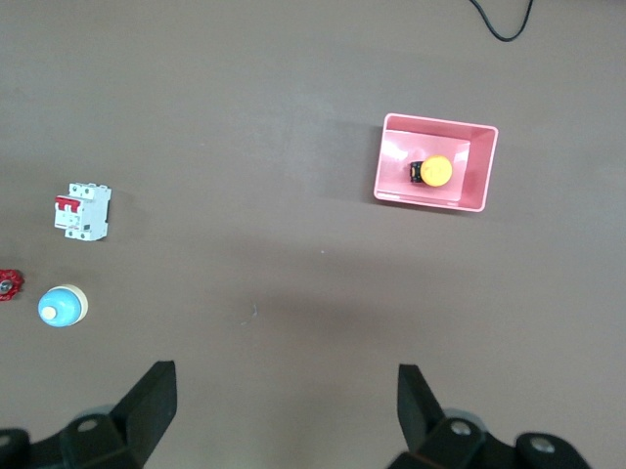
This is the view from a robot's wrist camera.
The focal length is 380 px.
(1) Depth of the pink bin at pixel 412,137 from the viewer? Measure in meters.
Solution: 0.546 meters.
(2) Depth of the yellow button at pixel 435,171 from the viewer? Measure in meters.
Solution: 0.452 meters.
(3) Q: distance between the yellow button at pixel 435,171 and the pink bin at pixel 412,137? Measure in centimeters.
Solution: 11.4 centimeters.
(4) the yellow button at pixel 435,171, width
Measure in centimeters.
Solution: 3.6 centimeters.
